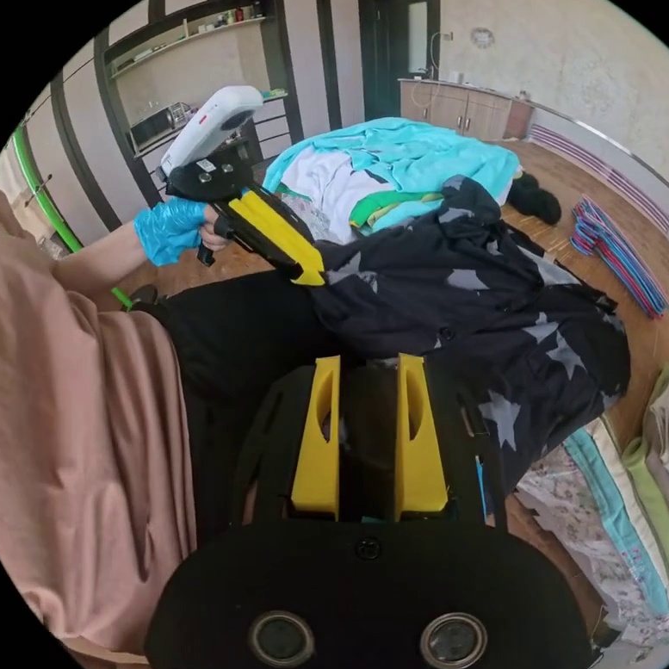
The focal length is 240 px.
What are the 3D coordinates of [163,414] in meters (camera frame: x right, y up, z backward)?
(-0.176, -0.074, -0.203)

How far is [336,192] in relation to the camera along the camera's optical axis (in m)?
0.61

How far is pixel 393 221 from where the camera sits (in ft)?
1.54

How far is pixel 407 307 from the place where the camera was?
13.33 inches

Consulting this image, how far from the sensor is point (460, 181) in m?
0.45

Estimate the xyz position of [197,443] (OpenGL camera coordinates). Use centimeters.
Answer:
(-14.7, -10.8, -21.5)

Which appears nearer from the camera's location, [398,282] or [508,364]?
[508,364]

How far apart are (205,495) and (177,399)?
10.5 centimetres

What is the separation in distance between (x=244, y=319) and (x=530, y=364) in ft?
1.38

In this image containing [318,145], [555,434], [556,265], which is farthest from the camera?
[318,145]

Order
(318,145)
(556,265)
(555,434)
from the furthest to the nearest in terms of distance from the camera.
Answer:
(318,145) → (556,265) → (555,434)

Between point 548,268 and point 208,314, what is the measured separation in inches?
25.10

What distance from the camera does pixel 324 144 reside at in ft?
2.37

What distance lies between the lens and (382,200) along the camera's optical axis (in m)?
0.50

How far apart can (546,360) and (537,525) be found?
871mm

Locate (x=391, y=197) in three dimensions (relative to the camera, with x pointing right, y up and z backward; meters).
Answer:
(0.122, 0.321, -0.503)

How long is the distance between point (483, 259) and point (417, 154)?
1.628 feet

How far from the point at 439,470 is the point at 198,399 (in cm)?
26.6

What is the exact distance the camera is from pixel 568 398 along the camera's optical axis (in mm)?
237

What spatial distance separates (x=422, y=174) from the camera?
52.8 cm

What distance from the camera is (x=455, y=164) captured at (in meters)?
0.56

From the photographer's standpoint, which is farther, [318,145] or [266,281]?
[318,145]
